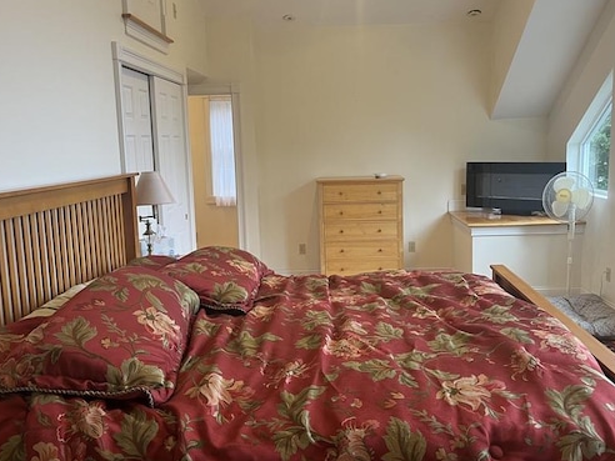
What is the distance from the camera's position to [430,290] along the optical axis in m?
2.74

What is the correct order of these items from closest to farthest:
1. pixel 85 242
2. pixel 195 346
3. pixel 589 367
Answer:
pixel 589 367, pixel 195 346, pixel 85 242

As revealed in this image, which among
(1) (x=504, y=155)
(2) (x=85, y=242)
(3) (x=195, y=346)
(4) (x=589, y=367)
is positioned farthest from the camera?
(1) (x=504, y=155)

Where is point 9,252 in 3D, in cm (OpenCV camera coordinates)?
(-114, 9, 228)

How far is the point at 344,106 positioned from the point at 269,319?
3.80m

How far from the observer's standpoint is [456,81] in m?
5.76

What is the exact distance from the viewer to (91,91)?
314 centimetres

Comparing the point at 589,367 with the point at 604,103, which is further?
the point at 604,103

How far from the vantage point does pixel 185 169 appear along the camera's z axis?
196 inches

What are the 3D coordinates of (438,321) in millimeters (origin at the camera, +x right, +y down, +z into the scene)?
(516, 360, 2321)

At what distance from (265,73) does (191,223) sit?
1734mm

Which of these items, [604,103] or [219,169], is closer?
[604,103]

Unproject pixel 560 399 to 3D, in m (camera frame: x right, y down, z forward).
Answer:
(0.71, 0.47, 1.63)

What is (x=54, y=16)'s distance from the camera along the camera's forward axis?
9.03 feet

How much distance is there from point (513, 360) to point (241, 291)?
1.22 meters

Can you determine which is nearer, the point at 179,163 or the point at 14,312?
the point at 14,312

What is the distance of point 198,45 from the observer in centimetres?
525

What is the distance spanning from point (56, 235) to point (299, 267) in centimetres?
360

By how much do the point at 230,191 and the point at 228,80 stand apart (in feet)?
4.87

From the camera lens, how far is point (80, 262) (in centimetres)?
285

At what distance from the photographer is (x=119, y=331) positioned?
6.16 feet

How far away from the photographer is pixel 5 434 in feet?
5.22

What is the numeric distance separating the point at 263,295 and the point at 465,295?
3.05 ft
